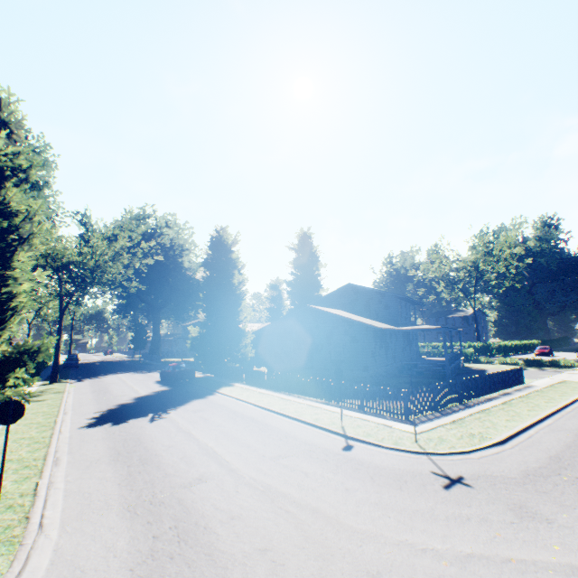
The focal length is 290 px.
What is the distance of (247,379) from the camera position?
2461cm

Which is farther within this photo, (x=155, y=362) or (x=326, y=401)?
(x=155, y=362)

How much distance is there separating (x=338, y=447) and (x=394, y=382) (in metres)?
15.7

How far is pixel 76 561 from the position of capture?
4.88 meters

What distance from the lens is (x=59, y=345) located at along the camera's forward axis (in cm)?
2739

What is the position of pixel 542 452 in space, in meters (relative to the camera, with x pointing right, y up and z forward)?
(7.90, -5.11, 9.02)

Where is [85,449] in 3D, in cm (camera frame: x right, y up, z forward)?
(-716, -563, 1016)

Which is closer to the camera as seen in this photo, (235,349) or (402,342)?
(235,349)

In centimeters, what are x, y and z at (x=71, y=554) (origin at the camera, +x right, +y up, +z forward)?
(-380, -464, 506)

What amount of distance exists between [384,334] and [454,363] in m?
7.75

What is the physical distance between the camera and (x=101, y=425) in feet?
42.6

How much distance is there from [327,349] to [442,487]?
701 inches

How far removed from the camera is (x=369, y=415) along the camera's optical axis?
13.3 meters

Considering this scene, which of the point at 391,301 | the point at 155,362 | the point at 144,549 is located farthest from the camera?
the point at 155,362

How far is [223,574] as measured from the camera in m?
4.54

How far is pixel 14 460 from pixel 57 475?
218 centimetres

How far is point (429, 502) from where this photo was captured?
252 inches

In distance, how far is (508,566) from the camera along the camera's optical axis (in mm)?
4578

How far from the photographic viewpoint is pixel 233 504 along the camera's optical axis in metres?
6.50

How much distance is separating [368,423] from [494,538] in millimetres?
7065

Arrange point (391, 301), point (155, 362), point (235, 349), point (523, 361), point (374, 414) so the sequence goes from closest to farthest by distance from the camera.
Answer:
point (374, 414) < point (235, 349) < point (391, 301) < point (523, 361) < point (155, 362)

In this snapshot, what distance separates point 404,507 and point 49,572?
21.5 feet

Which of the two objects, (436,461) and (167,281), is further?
(167,281)
